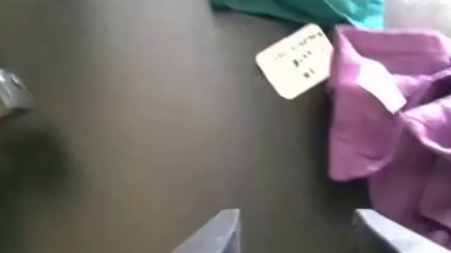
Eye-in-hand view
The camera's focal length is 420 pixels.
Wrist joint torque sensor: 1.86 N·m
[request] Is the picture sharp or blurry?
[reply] It is rather blurry, with soft edges and little fine detail.
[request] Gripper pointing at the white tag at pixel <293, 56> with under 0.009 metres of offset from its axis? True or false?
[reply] false
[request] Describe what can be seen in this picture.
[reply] A crumpled purple cloth with a pale tag on it lies on a dark grey-brown surface beside a pale card with dark markings, with some teal material at the top edge and two gripper tips at the bottom.
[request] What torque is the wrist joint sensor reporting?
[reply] 1.86 N·m
